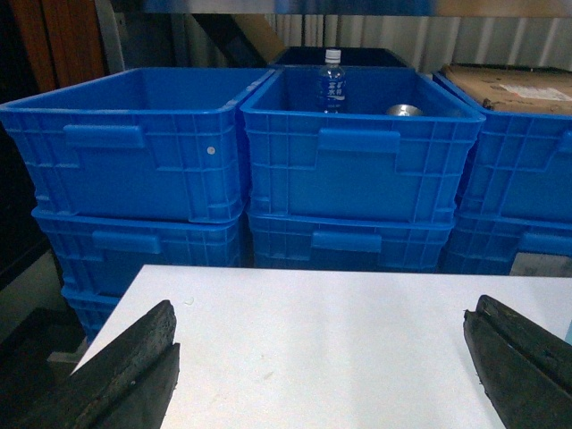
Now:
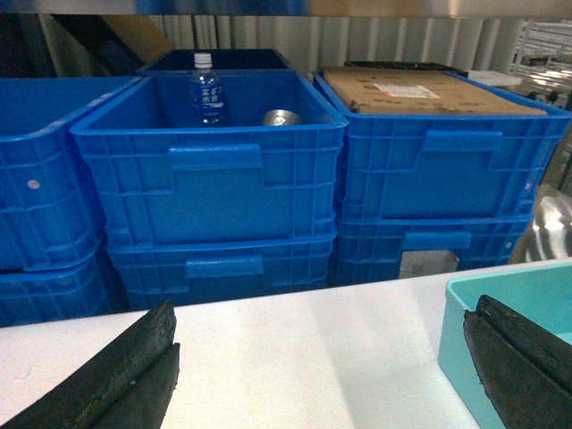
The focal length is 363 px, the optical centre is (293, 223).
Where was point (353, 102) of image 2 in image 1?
[486, 100]
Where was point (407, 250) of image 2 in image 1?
[522, 251]
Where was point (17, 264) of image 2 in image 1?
[185, 214]
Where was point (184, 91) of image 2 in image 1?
[309, 84]
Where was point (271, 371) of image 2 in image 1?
[392, 334]
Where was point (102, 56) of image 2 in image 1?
[228, 51]
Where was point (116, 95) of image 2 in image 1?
[262, 83]
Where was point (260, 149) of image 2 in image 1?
[400, 136]
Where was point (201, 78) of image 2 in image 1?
[329, 72]
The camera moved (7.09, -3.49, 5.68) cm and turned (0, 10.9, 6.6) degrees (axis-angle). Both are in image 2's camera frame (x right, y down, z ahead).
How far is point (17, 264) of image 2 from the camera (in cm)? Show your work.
Match in image 1: (185, 214)
Lens distortion: small
Corrected for the turn = (185, 214) rotated by (0, -10.9, -6.6) degrees = (104, 231)
Shift in x = 104 − 17 = 87 px
Pixels from centre = 104 − 293 = -189 px
Depth = (focal length × move right − pixels from centre × move ahead) / shift = (363 × 7.09 − (-189) × 5.68) / 87 = (2573.67 − (-1073.52)) / 87 = 3647.19 / 87 = 41.9 cm
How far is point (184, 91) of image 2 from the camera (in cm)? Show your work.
Match in image 1: (309, 84)
Lens distortion: small
Corrected for the turn = (309, 84) rotated by (0, -10.9, -6.6) degrees = (223, 85)
Shift in x = 223 − 184 = 39 px
Pixels from centre = 223 − 293 = -70 px
Depth = (focal length × move right − pixels from centre × move ahead) / shift = (363 × 7.09 − (-70) × 5.68) / 39 = (2573.67 − (-397.6)) / 39 = 2971.27 / 39 = 76.2 cm
